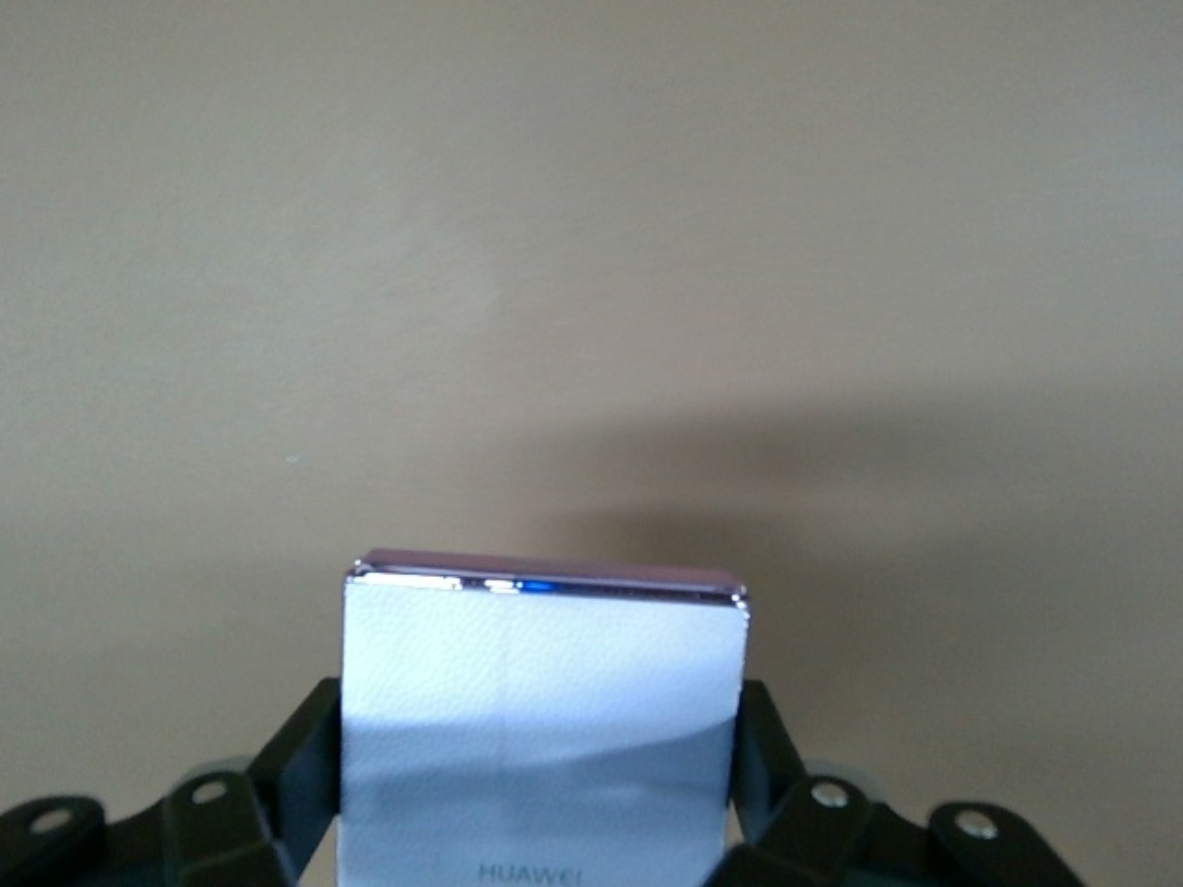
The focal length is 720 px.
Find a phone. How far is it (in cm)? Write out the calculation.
Position in the image: (540, 706)
Edges: (343, 717), (733, 725)
Size in the image = sqrt((733 - 343)**2 + (725 - 717)**2) = 390 px
Actual size ~ 7.2 cm
Depth = focal length * actual size / size in the image = 720 * 7.2 / 390 = 13.3 cm
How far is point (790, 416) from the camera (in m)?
0.258
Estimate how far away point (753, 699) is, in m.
0.138
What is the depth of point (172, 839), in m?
0.099
